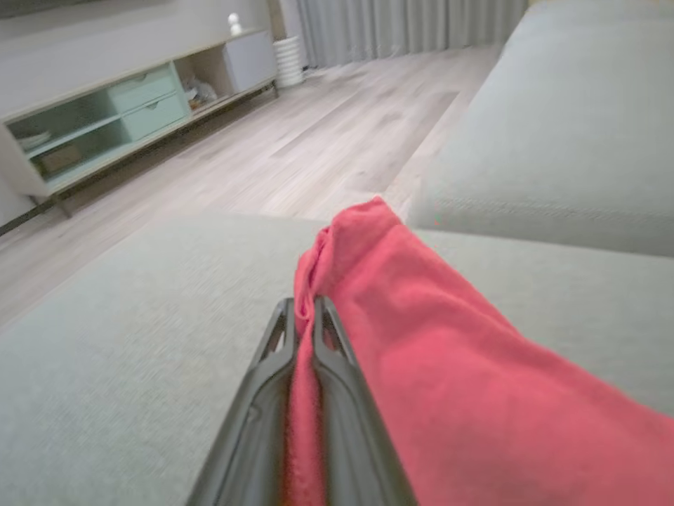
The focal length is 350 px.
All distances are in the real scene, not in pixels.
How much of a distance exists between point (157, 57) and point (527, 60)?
2.284 m

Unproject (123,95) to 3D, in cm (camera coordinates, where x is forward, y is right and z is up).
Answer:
(178.9, -113.5, 84.1)

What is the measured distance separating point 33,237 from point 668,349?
83.30 inches

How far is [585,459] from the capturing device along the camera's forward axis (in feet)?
0.396

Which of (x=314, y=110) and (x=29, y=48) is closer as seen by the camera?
(x=29, y=48)

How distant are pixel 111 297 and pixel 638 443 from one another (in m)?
0.412

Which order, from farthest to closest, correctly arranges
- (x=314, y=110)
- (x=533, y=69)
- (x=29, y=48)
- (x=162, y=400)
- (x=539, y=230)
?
(x=314, y=110) → (x=29, y=48) → (x=533, y=69) → (x=539, y=230) → (x=162, y=400)

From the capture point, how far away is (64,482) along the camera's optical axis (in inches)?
7.26

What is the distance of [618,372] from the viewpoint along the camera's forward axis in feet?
0.625

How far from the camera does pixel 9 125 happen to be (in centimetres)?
151.7

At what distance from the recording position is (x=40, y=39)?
5.481 feet

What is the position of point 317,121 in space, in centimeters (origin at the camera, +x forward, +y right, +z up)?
(212.7, -12.0, 77.6)

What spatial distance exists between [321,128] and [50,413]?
6.378ft

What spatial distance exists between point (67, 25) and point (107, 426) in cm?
243.9

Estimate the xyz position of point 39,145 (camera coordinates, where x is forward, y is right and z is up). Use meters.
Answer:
(1.562, -1.446, 0.530)

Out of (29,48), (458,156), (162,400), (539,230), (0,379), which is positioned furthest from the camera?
(29,48)

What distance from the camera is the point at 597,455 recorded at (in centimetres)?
12.2

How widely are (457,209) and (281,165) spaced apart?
1.296 metres

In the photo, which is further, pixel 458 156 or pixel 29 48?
pixel 29 48

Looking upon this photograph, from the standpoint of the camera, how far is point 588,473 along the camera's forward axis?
118 millimetres

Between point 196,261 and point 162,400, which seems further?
point 196,261

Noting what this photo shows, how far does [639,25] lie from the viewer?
3.181 ft

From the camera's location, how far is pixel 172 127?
2.065 m
